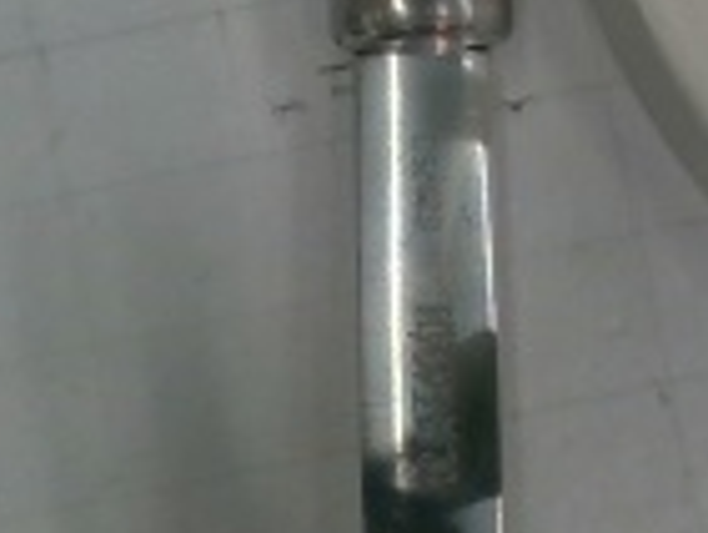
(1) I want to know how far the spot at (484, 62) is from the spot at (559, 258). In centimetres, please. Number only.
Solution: 2.7
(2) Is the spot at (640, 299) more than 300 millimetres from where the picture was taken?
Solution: no
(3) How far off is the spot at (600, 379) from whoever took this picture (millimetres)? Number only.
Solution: 139
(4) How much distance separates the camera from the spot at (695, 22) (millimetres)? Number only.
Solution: 130
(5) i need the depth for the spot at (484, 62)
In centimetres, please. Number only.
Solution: 13.2
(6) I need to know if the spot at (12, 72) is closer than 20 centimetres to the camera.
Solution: yes
